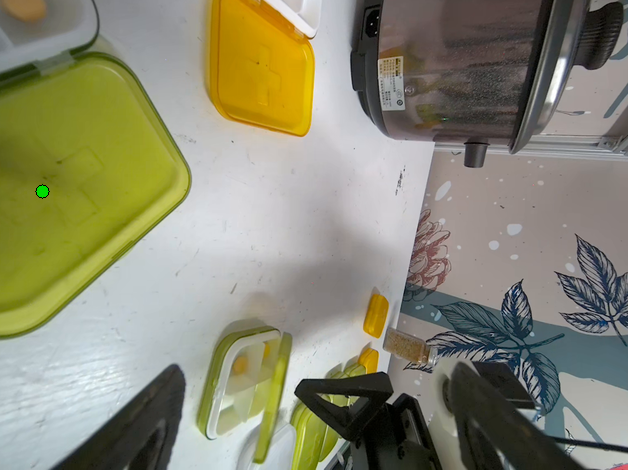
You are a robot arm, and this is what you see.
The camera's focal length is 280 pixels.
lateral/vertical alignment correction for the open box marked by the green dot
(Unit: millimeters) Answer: 108 millimetres left / 48 millimetres up.
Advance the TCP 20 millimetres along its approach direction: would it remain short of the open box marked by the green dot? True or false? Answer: True.
